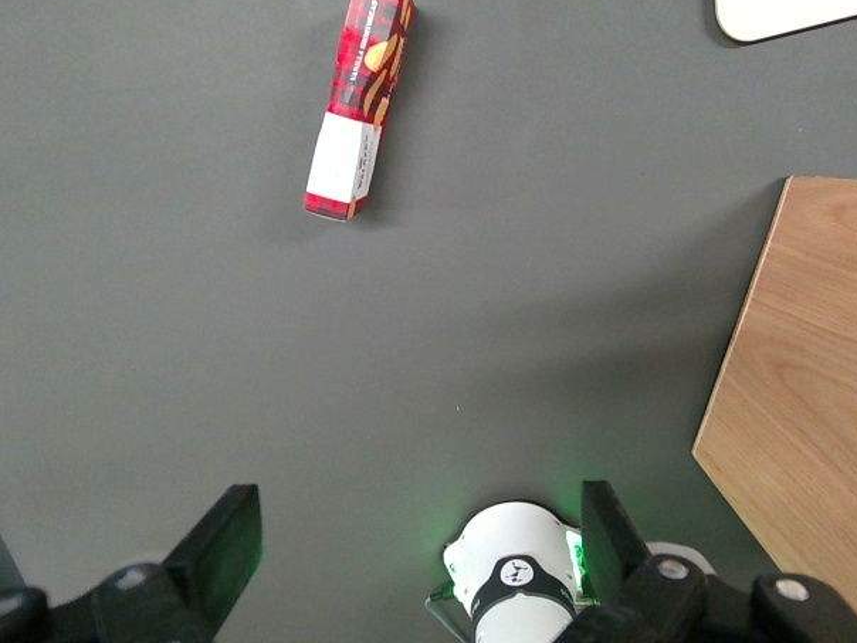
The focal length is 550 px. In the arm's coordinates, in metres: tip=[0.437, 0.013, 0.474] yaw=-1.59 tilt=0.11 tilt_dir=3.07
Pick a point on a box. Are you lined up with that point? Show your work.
Box: pixel (379, 12)
Spot straight below the gripper: (447, 239)
Gap right in the picture: about -0.052 m
Gap up in the picture: about 0.209 m
Picture right, in the arm's axes = (cos(yaw), sin(yaw)) = (cos(-1.59), sin(-1.59)) = (-0.019, -1.000)
Picture up, in the arm's axes = (-sin(yaw), cos(yaw)) = (1.000, -0.019)
Move = gap right * picture right + gap up * picture up = -0.052 * (-0.019, -1.000) + 0.209 * (1.000, -0.019) = (0.210, 0.048) m
New position = tip + move = (0.437, 0.013) + (0.210, 0.048) = (0.647, 0.061) m
Length of the move = sqrt(0.210^2 + 0.048^2) = 0.215 m
Lined up (within 0.02 m)? 0.215 >= 0.02, so no
